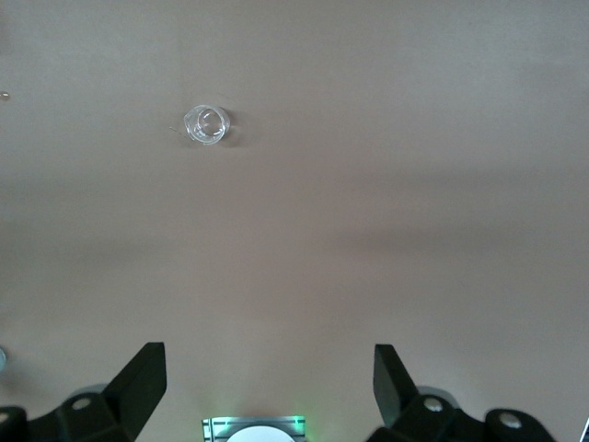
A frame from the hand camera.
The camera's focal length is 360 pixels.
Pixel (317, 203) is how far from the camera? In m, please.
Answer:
0.543 meters.
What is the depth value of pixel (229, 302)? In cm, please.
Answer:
59.4 centimeters.
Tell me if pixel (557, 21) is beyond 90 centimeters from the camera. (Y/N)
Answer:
N.
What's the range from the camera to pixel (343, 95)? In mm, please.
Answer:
493 millimeters.
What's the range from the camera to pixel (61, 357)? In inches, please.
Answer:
24.3 inches.
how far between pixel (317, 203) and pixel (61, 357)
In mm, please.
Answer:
524 millimeters.
